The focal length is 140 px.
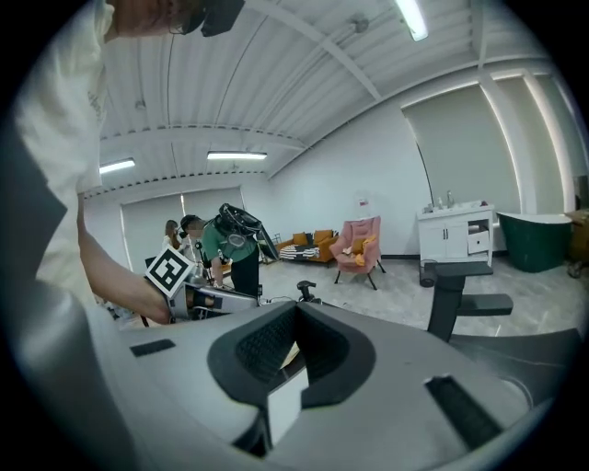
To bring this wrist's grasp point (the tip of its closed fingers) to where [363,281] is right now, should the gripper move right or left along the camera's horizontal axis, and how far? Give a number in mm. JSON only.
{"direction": "right", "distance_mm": 1036}

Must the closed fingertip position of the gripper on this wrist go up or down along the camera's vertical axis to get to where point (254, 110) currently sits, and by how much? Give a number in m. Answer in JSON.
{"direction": "up", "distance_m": 1.998}

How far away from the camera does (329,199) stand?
3083 millimetres

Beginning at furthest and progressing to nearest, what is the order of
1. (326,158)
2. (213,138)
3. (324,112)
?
(326,158)
(324,112)
(213,138)

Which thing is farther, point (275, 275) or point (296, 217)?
point (296, 217)

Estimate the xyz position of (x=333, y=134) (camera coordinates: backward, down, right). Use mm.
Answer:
(-2585, -2102, 839)

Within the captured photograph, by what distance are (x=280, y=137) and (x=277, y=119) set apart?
21.35 inches

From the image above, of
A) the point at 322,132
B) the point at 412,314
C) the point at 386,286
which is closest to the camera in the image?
the point at 412,314

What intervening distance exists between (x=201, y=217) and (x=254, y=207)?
1.656 metres

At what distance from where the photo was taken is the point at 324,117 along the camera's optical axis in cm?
226.8

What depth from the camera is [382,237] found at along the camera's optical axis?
235.0 centimetres

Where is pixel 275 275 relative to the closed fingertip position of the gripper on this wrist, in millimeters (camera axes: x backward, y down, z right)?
(-2878, 926, -422)

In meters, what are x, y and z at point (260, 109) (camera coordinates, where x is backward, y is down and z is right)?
(-1.756, -1.970, -0.544)

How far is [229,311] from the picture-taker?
0.664 ft

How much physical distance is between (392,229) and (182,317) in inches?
109.69

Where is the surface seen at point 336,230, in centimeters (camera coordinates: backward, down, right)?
(-313.5, -2.8, 96.3)

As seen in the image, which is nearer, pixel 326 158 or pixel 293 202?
pixel 326 158

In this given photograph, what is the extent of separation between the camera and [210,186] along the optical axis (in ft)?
11.665

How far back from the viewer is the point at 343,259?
6.064 feet

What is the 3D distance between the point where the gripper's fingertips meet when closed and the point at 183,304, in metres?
0.183

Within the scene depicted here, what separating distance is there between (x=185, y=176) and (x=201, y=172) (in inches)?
18.88

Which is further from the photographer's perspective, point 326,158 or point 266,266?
point 266,266

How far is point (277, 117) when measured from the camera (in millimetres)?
2053

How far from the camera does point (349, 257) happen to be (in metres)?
1.877

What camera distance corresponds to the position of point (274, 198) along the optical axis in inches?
183.25

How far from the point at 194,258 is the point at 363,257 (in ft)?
12.592

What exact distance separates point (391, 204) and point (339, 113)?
79.22 inches
